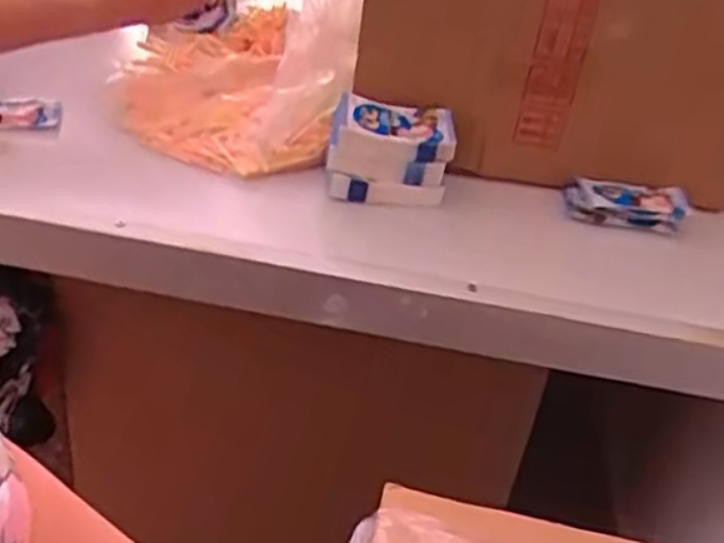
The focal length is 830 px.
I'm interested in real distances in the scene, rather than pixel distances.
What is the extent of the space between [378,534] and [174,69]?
0.627 metres

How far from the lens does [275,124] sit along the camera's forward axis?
756mm

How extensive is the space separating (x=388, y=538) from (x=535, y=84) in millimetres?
423

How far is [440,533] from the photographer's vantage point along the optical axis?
44.7 centimetres

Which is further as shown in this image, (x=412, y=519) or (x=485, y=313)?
(x=485, y=313)

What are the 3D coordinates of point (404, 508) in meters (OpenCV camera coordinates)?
(0.024, 0.134, 0.467)

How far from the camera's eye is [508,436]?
0.710 metres

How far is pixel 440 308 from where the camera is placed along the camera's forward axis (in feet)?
2.094

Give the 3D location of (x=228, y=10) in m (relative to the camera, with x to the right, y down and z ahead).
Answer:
(-0.157, -0.307, 0.973)

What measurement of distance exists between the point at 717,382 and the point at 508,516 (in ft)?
0.821

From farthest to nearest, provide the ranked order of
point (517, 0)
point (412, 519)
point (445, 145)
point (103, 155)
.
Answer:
1. point (103, 155)
2. point (445, 145)
3. point (517, 0)
4. point (412, 519)

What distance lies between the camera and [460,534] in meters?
0.449

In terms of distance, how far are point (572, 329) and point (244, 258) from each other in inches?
10.27

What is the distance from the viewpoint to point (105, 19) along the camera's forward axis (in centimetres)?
79.7

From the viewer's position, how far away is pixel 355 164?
71.2 cm

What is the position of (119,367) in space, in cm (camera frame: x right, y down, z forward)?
(-23.1, 9.1, 78.9)

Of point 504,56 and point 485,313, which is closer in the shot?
point 485,313

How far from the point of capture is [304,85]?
0.725m

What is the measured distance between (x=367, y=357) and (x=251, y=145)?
217 millimetres

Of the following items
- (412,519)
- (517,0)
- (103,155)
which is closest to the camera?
(412,519)

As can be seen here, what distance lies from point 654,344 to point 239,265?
326 mm

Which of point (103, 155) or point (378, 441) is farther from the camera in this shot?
point (103, 155)

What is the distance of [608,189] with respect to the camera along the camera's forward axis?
2.428ft
